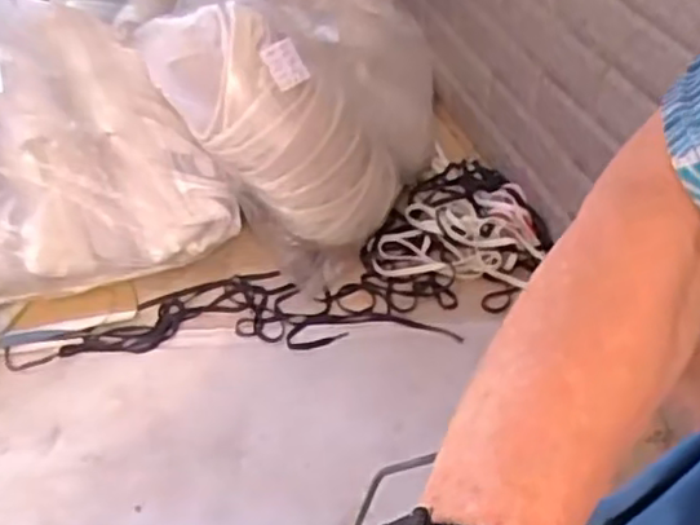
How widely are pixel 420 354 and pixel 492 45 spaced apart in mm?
459

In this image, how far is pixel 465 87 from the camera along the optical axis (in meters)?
1.239

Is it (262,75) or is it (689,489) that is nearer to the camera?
(689,489)

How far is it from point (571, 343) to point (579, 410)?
2.3cm

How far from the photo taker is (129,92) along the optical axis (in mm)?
1069

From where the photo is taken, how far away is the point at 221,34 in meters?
0.987

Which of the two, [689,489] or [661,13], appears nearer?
[689,489]

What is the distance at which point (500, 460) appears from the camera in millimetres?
250

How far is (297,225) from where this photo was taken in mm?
1008

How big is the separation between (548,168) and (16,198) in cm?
65.1

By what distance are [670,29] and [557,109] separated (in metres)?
0.232

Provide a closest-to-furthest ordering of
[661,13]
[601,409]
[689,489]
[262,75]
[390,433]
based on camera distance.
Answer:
[601,409], [689,489], [661,13], [390,433], [262,75]

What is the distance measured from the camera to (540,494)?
24.3cm

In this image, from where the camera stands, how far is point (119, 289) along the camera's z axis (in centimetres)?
104.8

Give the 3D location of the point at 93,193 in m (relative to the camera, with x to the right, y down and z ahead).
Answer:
(-0.312, -0.083, 1.013)

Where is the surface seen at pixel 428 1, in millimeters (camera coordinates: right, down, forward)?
(117, -387, 1251)

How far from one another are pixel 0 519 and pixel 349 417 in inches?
14.13

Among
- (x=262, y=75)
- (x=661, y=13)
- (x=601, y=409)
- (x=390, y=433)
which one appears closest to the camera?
(x=601, y=409)

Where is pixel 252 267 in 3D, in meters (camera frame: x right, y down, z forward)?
(-0.127, 0.007, 1.073)

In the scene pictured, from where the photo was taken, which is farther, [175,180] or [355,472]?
[175,180]

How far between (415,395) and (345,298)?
7.46 inches

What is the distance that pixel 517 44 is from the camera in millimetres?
1068

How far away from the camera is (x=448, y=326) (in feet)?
3.230
